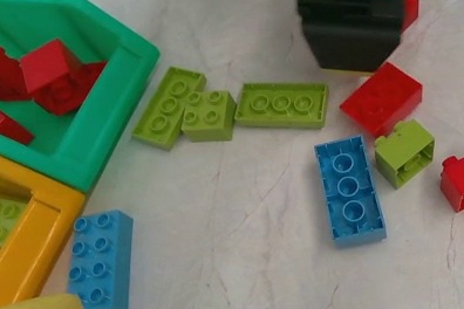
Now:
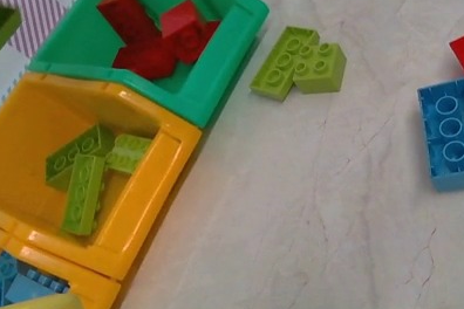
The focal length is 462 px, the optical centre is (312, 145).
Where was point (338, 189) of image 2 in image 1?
[237, 247]
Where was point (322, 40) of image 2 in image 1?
[210, 84]
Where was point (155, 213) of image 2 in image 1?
[26, 290]
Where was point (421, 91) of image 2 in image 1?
[317, 148]
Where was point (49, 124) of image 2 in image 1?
out of view
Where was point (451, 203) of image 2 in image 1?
[351, 258]
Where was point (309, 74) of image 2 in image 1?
[200, 124]
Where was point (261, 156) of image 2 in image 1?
[150, 212]
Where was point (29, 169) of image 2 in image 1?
out of view
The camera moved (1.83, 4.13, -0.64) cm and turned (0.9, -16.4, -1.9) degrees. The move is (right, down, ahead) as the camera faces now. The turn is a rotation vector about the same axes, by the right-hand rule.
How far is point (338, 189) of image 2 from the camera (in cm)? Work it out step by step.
Match in image 1: (237, 247)
Lens distortion: small
Without the rotation = (237, 247) rotated by (-0.9, 16.4, 1.9) degrees = (367, 254)
Parallax in y = 254 − 189 = 65 px
Pixels from centre = 254 − 145 = 109 px
Depth = (focal length × move down − pixels from centre × move ahead) / parallax = (462 × 4.13 − 109 × (-0.64)) / 65 = (1908.06 − (-69.76)) / 65 = 1977.82 / 65 = 30.4 cm
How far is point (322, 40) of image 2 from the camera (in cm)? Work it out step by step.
Match in image 1: (210, 84)
Lens distortion: small
Without the rotation = (210, 84) rotated by (-0.9, 16.4, 1.9) degrees = (346, 91)
Parallax in y = 91 − 40 = 51 px
Pixels from centre = 91 − 145 = -54 px
Depth = (focal length × move down − pixels from centre × move ahead) / parallax = (462 × 4.13 − (-54) × (-0.64)) / 51 = (1908.06 − 34.56) / 51 = 1873.5 / 51 = 36.7 cm
